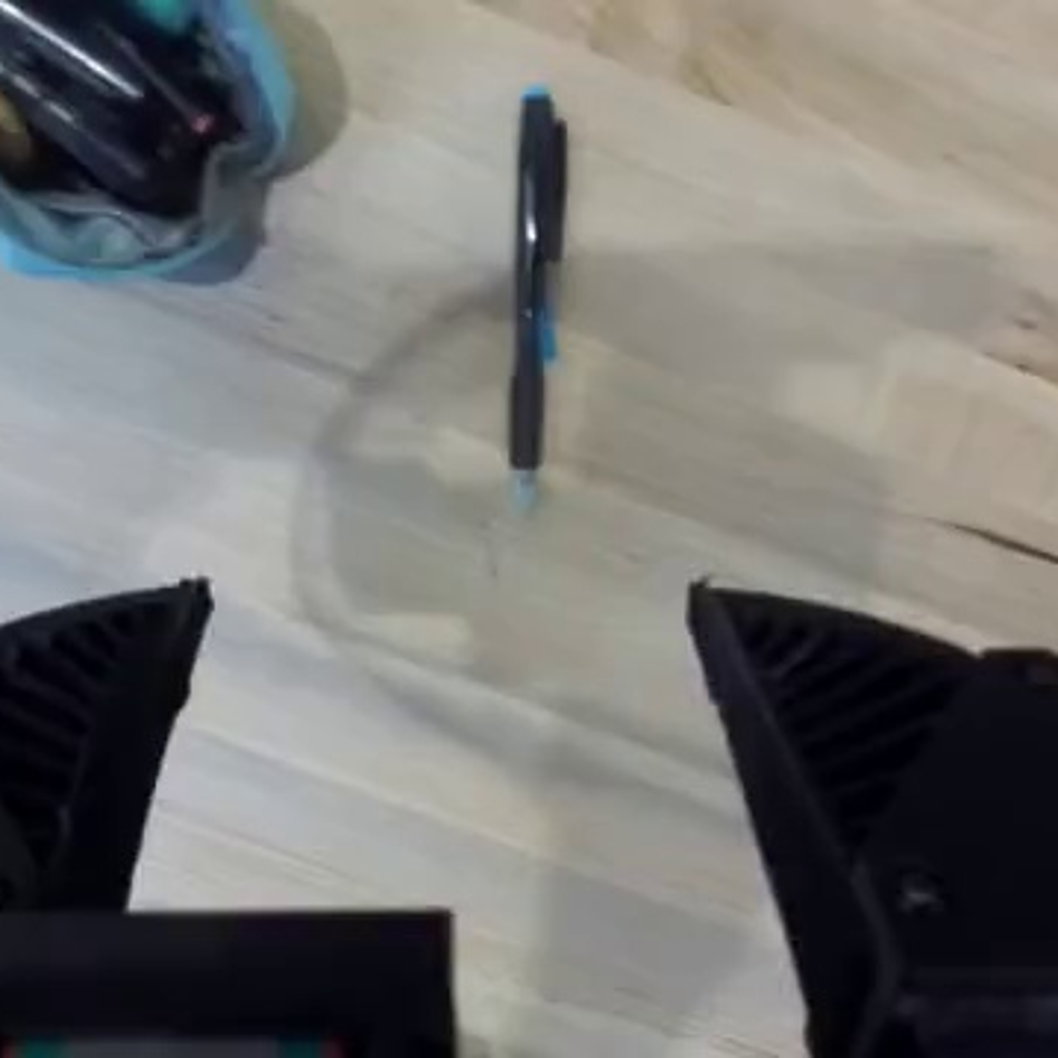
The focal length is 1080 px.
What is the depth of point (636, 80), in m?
0.368
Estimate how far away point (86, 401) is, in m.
0.393
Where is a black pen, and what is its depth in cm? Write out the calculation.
Location: (533, 271)
Endpoints: (531, 495), (544, 93)
Apparent size = sqrt((544 - 531)**2 + (495 - 93)**2) = 402 px
Real size ~ 13.9 cm
Depth = focal length * real size / apparent size = 1080 * 13.9 / 402 = 37.3 cm
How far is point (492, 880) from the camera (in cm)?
42.6
